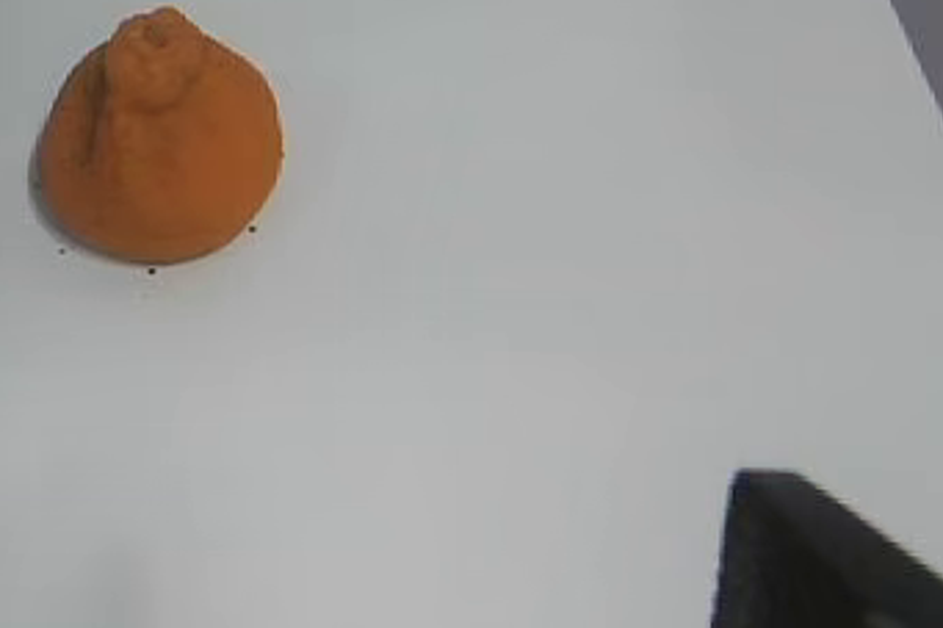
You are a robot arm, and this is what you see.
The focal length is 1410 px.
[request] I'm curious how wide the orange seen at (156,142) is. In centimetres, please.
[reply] 8.1 cm.
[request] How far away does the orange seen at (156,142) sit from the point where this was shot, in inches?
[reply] 17.9 in.
